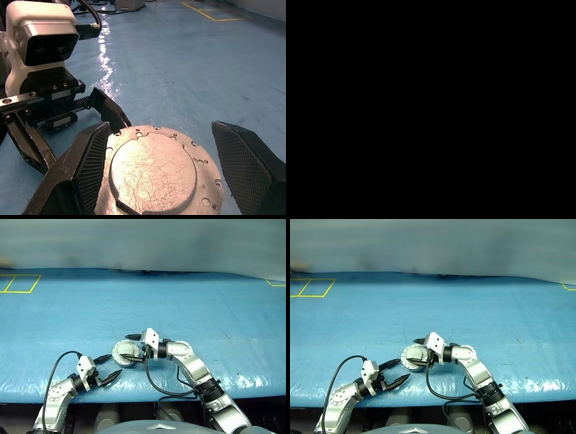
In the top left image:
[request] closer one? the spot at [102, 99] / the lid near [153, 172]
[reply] The lid near [153, 172].
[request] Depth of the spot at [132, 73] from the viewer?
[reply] Approx. 12 in.
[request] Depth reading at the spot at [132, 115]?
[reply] Approx. 9 in.
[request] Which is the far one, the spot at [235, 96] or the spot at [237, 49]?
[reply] The spot at [237, 49].
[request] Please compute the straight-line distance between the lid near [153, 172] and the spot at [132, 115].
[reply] Approx. 5 in.
